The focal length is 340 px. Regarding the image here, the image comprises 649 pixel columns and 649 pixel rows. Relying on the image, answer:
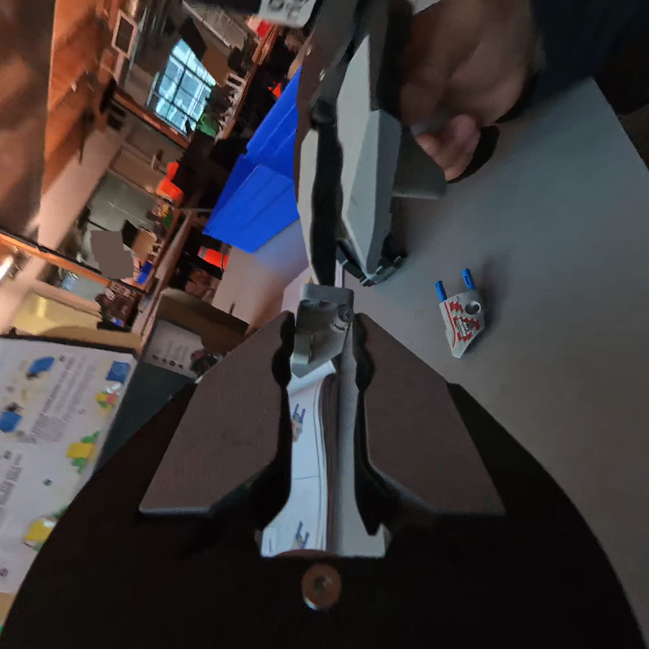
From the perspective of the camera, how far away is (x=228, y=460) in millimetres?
71

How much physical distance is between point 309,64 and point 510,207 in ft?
0.51

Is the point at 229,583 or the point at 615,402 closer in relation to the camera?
the point at 229,583

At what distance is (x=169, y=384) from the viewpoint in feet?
1.15

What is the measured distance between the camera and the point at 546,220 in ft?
0.68

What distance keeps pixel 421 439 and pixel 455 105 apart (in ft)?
0.68

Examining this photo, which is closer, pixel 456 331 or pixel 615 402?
pixel 615 402

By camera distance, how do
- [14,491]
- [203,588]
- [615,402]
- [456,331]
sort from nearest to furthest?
[203,588] → [615,402] → [456,331] → [14,491]

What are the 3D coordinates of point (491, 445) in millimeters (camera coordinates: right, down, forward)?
(37, 28, 75)

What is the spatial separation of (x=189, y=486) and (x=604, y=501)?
0.15m

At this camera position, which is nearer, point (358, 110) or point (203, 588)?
point (203, 588)

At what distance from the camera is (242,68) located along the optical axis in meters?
3.61

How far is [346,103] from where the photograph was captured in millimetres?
167

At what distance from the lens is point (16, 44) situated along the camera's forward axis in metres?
3.66

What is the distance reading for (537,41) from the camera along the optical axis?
0.20 meters

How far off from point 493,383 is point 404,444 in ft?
0.44

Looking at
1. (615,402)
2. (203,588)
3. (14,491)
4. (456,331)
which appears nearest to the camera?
(203,588)

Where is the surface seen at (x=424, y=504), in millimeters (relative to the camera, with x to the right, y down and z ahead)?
(19, 35, 62)

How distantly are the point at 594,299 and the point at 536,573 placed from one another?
0.16 metres

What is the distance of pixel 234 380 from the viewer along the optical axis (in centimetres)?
9.5

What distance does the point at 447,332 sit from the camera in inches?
8.45

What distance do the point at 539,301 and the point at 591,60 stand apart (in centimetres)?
14.8

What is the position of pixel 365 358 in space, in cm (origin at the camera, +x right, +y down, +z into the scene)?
(1.3, 1.1, 10.4)
